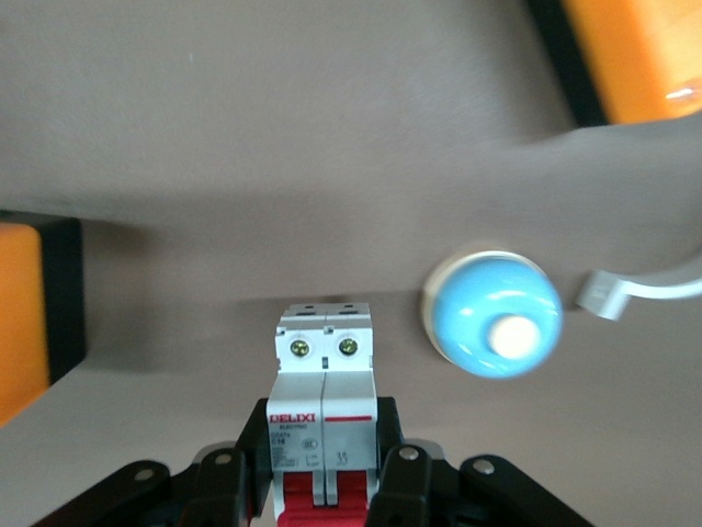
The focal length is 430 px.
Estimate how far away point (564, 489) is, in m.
0.251
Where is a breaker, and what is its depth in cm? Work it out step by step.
Location: (323, 403)
Edge pixels: (267, 414), (376, 412)
Span in pixels = sqrt((376 - 267)^2 + (414 - 412)^2) = 109 px
Real span ≈ 3.5 cm
Depth = focal length * real span / span in pixels = 430 * 3.5 / 109 = 13.8 cm
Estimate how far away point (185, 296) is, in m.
0.211
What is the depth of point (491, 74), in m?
0.190
